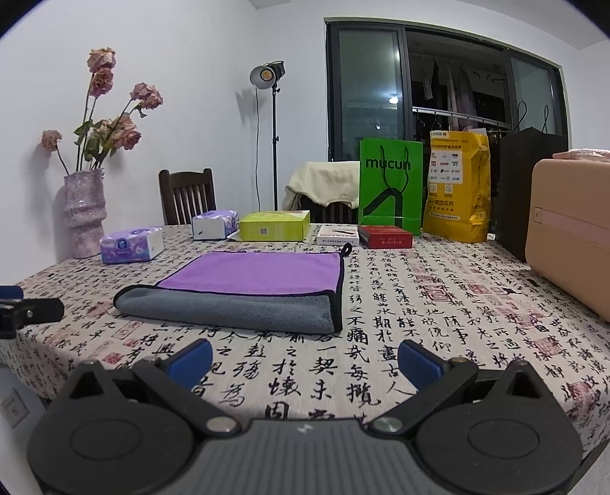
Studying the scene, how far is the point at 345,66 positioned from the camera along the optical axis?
185.1 cm

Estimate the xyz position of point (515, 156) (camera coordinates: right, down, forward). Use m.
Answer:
(0.537, -0.304, 0.534)

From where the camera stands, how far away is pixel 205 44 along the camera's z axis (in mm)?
1140

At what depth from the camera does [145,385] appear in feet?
0.225

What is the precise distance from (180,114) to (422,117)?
2.592m

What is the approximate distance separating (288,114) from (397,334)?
2.134 m

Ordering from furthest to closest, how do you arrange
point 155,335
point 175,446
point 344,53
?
point 344,53
point 155,335
point 175,446

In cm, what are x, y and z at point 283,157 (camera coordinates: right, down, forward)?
(-18.3, -90.4, 204.8)

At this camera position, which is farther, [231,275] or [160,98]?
[160,98]

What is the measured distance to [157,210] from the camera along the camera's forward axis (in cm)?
106.6

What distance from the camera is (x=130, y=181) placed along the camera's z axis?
876 millimetres

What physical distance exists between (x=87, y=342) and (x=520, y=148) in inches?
35.69

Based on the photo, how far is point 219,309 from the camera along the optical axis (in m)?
0.302

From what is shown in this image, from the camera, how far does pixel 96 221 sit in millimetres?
606

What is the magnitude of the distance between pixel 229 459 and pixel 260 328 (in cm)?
25.2

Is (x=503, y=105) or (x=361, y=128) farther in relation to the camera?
(x=503, y=105)

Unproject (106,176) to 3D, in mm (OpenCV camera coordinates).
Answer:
(-684, -335, 744)

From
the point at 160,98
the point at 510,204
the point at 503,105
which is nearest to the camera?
the point at 510,204

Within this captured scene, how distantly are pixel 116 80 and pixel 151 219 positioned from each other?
599 mm

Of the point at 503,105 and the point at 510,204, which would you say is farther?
the point at 503,105

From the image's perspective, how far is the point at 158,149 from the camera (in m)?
1.001

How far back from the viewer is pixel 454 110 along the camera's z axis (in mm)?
2576

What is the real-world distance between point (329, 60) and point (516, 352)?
242.3 centimetres
